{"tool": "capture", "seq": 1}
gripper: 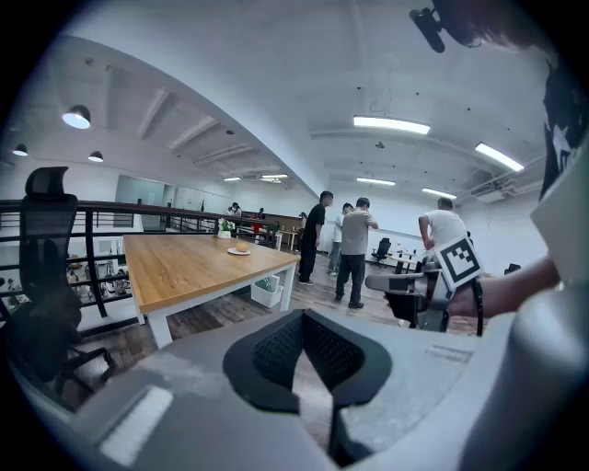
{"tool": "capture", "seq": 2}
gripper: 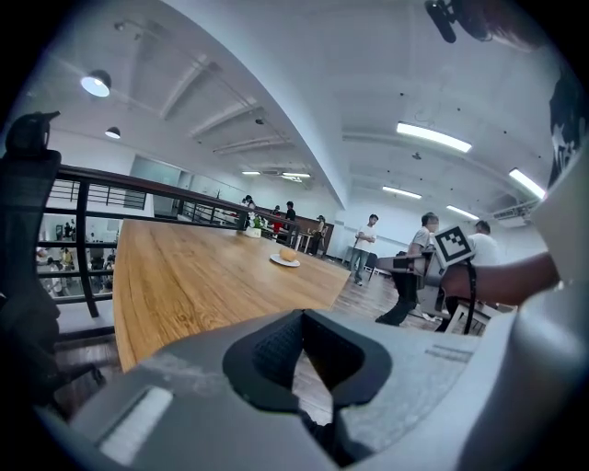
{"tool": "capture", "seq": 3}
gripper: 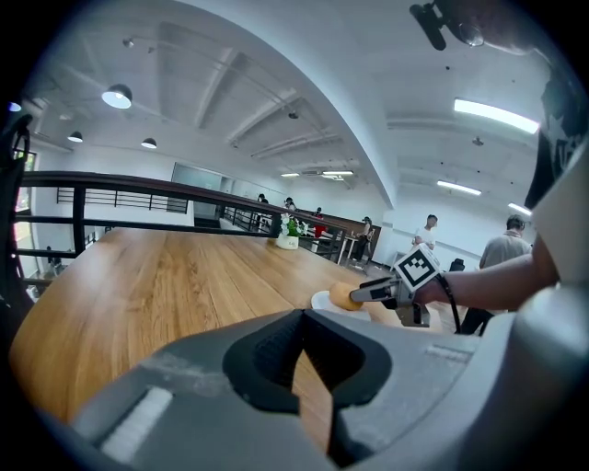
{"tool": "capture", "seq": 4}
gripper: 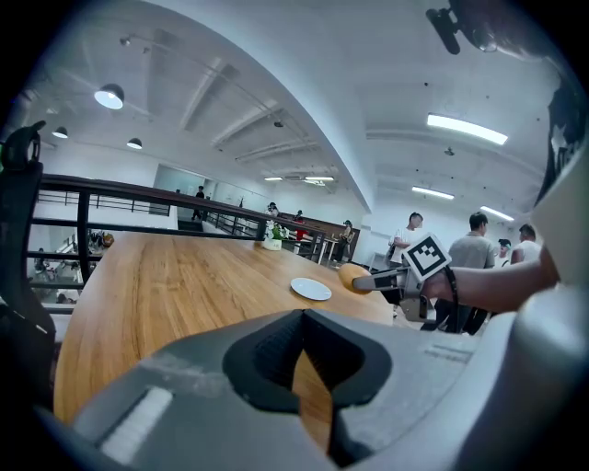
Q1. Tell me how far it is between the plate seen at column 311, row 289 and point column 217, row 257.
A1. Close to 0.41 m.

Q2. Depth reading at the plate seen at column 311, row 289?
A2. Close to 0.49 m.

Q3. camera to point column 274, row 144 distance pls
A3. Point column 274, row 144 sits about 4.34 m away.

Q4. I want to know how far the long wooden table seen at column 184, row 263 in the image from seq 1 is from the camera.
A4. It's 0.51 m away.

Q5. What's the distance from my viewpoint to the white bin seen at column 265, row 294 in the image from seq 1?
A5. I'd estimate 1.49 m.

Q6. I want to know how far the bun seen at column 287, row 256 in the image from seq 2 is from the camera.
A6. Depth: 0.68 m.

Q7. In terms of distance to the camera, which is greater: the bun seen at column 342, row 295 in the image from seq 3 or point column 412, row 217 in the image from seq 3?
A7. It would be point column 412, row 217 in the image from seq 3.

